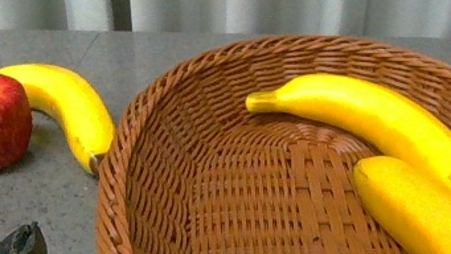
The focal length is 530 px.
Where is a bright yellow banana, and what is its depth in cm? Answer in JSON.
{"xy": [58, 90], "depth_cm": 42.0}
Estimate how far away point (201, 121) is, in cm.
39.5
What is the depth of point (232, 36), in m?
0.636
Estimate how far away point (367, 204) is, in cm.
32.6
